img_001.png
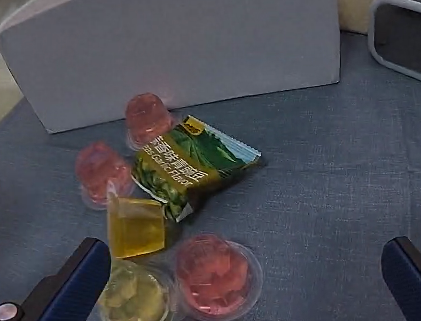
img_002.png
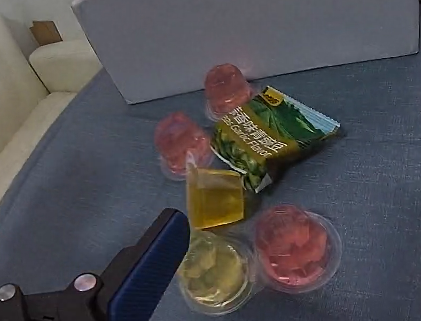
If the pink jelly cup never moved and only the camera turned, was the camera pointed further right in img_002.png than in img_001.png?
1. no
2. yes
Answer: 1. no
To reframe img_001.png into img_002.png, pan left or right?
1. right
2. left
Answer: 2. left
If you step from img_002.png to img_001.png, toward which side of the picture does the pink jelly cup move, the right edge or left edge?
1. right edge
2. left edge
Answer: 2. left edge
